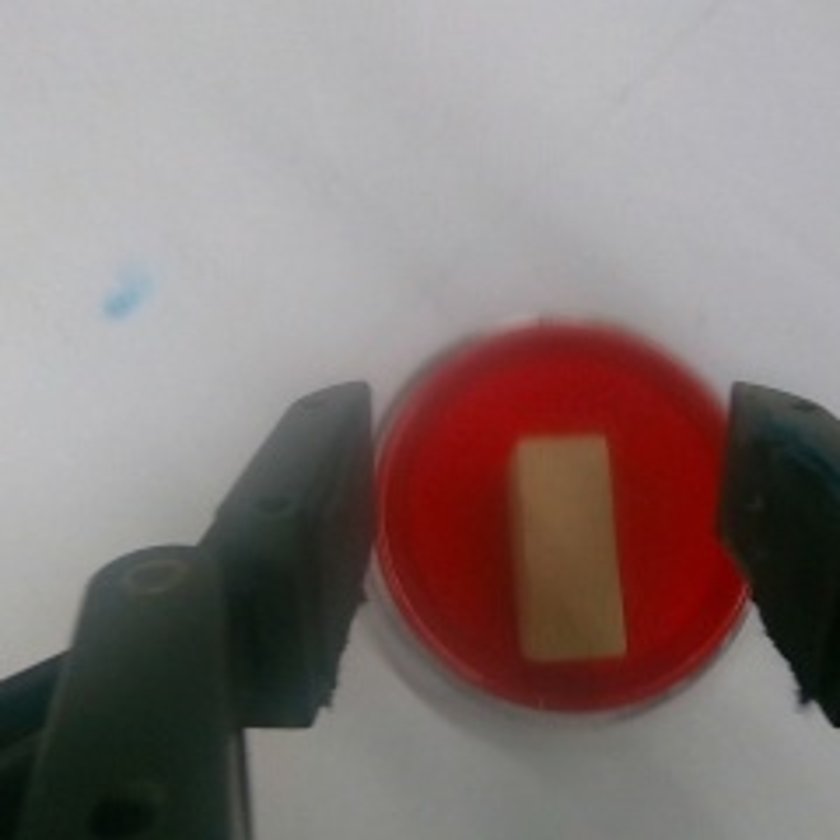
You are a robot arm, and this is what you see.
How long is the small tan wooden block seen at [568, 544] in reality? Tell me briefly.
About 3.5 cm.
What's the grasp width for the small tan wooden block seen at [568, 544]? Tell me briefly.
roughly 1.7 cm
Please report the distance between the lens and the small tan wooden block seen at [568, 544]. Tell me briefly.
It's roughly 12.2 cm from the lens.
